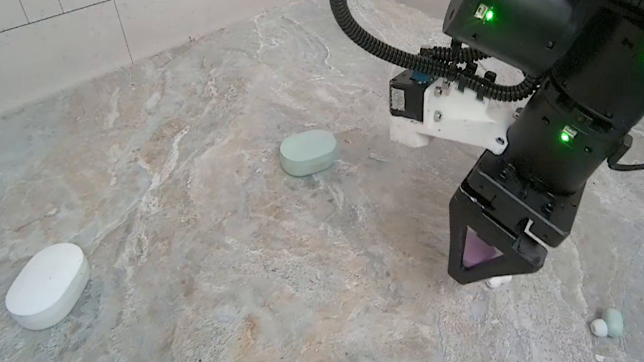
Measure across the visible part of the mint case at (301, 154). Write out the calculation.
Real size ≈ 5.8 cm
Edges: (280, 160), (337, 146)
Apparent size = sqrt((337 - 280)^2 + (160 - 146)^2) = 59 px
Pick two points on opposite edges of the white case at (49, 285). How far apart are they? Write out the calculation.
Real size ≈ 4.6 cm
Edges: (23, 268), (76, 303)
Apparent size = sqrt((76 - 23)^2 + (303 - 268)^2) = 64 px
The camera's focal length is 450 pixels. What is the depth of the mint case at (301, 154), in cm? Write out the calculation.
Depth = focal length * real size / apparent size = 450 * 5.8 / 59 = 44.2 cm
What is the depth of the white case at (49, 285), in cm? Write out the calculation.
Depth = focal length * real size / apparent size = 450 * 4.6 / 64 = 32.3 cm
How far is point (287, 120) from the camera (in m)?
0.516
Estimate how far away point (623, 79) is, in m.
0.233
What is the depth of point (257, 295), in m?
0.348
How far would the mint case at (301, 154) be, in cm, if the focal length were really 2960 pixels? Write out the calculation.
Depth = focal length * real size / apparent size = 2960 * 5.8 / 59 = 291.0 cm
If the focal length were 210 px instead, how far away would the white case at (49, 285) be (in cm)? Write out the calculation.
Depth = focal length * real size / apparent size = 210 * 4.6 / 64 = 15.1 cm
